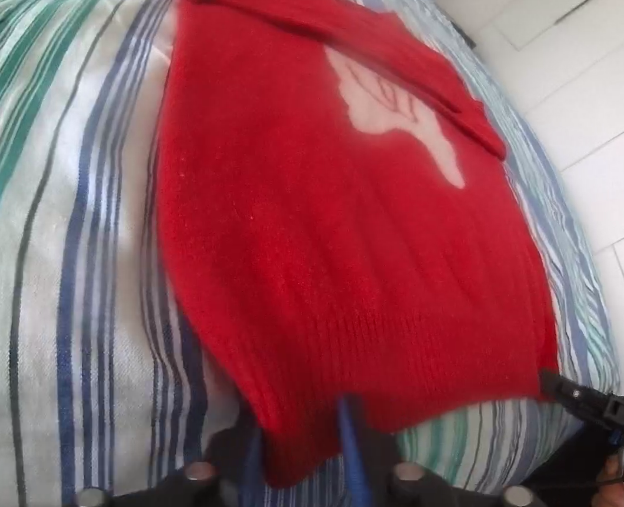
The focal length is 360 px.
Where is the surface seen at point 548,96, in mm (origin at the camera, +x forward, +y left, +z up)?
(1310, -1081, 773)

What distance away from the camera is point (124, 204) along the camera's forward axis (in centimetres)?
10.4

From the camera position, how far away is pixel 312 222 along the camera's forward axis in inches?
5.71

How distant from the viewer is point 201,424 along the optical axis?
0.297 feet

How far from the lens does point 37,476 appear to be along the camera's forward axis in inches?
2.34

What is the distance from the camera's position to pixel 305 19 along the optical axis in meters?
0.26

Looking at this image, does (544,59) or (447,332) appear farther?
(544,59)

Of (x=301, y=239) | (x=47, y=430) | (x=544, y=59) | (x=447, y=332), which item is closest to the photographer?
(x=47, y=430)

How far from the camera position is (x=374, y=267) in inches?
6.01

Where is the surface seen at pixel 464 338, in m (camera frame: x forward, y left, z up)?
(0.170, -0.078, -0.041)

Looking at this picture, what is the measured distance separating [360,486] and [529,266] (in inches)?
10.99

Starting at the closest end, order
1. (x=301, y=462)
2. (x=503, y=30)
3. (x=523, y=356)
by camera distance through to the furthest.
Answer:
(x=301, y=462) → (x=523, y=356) → (x=503, y=30)

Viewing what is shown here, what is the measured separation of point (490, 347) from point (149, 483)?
0.18 metres

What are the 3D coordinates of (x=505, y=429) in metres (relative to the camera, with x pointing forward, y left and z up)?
(0.173, -0.116, -0.098)

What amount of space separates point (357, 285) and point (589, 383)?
1.269ft

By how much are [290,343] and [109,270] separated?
0.06m

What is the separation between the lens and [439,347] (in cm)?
15.4

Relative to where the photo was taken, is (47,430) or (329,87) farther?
(329,87)

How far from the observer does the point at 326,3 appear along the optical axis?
32.2 centimetres

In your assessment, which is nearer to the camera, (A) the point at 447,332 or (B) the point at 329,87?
(A) the point at 447,332

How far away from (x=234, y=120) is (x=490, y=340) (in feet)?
0.58

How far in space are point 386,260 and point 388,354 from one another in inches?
1.73

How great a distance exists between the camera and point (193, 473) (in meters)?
0.07
